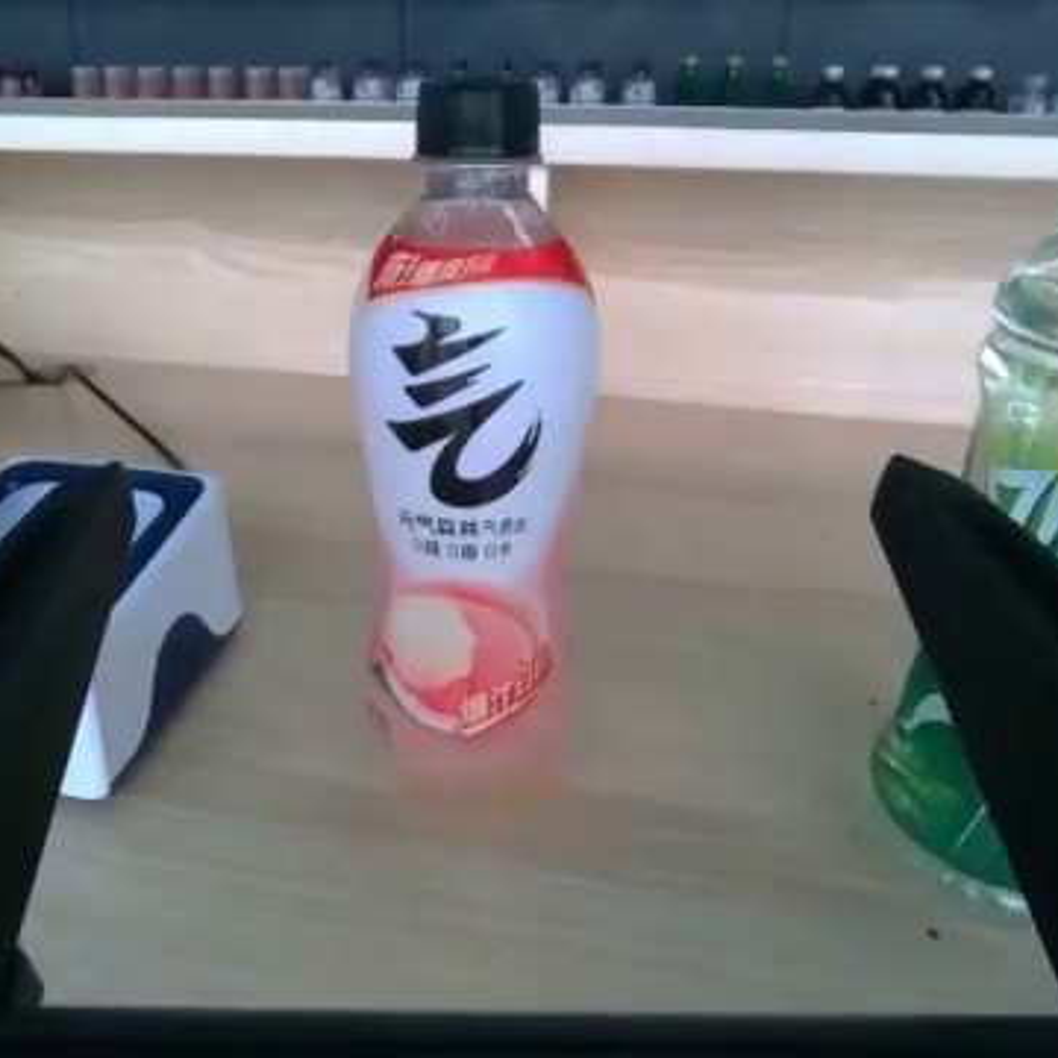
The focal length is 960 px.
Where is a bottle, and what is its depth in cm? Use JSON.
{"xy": [474, 321], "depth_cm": 21.8}
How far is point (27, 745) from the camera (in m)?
0.087
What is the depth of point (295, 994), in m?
0.247
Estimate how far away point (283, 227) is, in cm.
61.7
